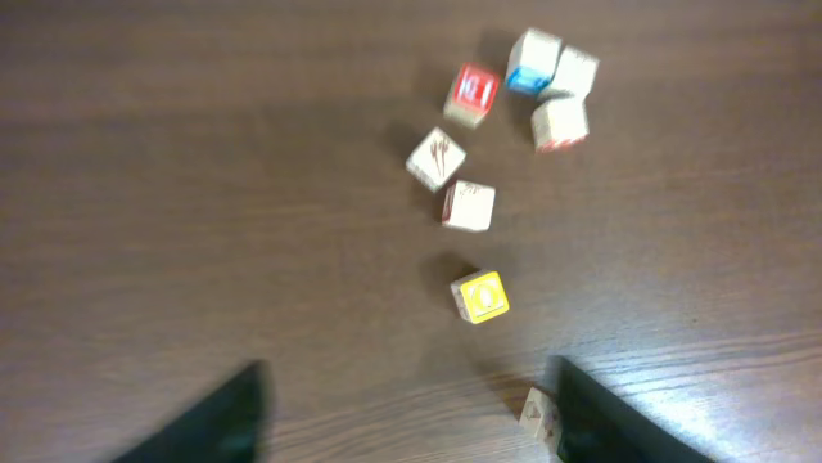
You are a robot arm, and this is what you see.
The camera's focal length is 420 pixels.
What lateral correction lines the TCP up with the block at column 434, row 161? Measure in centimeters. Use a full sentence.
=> Centering the tool tip on the block at column 434, row 161 calls for a sideways translation of 1.7cm right.
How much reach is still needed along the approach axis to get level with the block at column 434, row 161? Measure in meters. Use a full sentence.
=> The approach depth from the fingertips to the block at column 434, row 161 is about 0.226m.
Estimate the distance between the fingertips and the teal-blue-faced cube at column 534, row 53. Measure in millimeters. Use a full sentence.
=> The distance from the fingertips to the teal-blue-faced cube at column 534, row 53 is 304mm.
